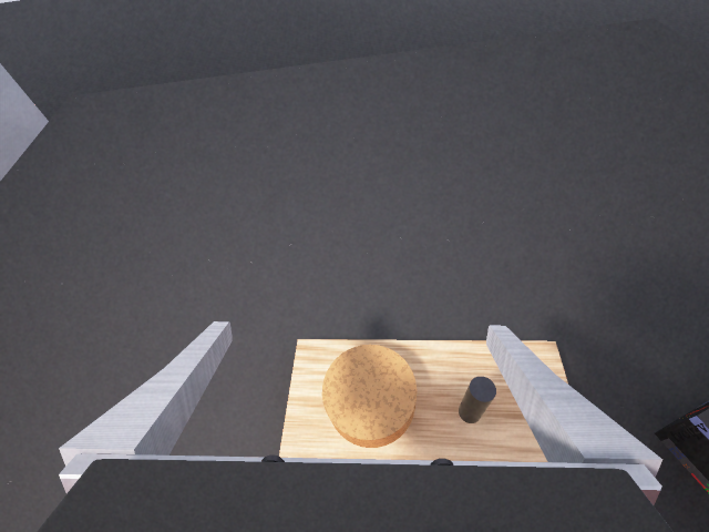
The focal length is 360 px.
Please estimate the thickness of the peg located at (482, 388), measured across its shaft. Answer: Approximately 1.3cm
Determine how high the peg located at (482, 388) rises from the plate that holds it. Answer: Approximately 4.1cm
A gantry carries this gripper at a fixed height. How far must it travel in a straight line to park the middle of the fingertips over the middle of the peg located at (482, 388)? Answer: Approximately 5.6cm
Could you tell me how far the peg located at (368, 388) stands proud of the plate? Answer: Approximately 2.0cm
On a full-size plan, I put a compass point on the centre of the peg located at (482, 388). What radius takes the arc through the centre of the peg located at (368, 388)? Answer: Approximately 5.7cm
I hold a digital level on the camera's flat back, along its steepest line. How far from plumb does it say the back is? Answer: Approximately 53°
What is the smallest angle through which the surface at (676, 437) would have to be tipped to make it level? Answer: Approximately 90°
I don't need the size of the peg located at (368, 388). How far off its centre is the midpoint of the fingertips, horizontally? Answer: Approximately 0.4cm
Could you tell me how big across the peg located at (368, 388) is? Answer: Approximately 5.3cm
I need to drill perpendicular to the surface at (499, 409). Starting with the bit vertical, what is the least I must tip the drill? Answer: Approximately 0°
